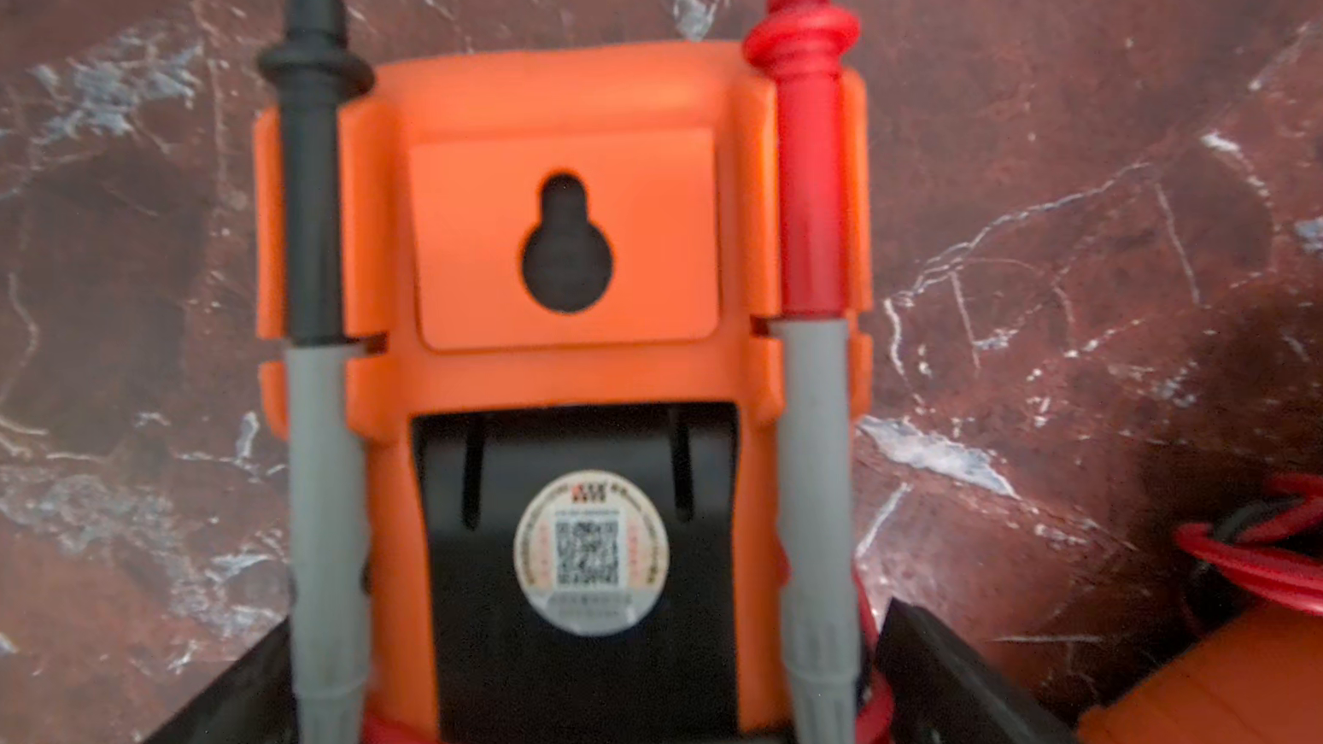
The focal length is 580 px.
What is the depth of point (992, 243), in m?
0.114
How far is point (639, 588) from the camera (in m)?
0.075
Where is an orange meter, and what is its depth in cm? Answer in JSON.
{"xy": [564, 222], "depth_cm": 7.4}
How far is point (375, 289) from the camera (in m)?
0.071
